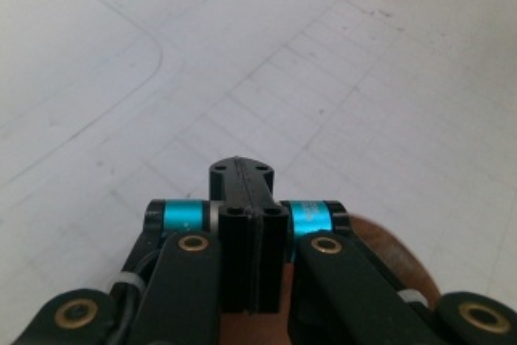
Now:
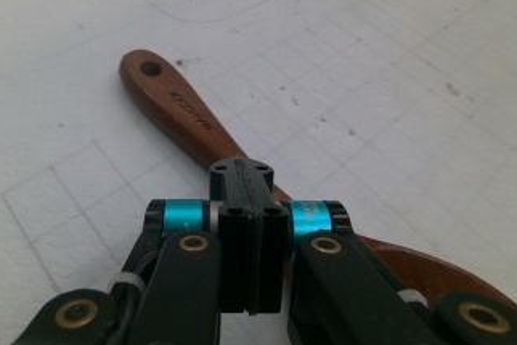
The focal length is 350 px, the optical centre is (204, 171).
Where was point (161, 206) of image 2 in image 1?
on the gripper
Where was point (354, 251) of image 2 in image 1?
on the gripper
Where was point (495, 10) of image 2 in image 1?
[367, 102]
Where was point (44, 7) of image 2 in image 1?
out of view
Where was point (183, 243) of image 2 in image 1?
on the gripper
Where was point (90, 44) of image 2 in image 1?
out of view
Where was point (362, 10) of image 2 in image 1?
[198, 135]
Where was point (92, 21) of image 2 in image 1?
out of view
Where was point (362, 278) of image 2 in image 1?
on the gripper
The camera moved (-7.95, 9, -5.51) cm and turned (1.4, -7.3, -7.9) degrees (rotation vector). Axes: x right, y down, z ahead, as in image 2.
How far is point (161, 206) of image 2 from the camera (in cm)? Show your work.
Same point in image 1: it moves with the camera, so can't triangulate
Depth by eye ≈ 8.3 cm
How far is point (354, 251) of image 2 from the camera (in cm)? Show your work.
Same point in image 1: it moves with the camera, so can't triangulate
Depth by eye ≈ 6.6 cm
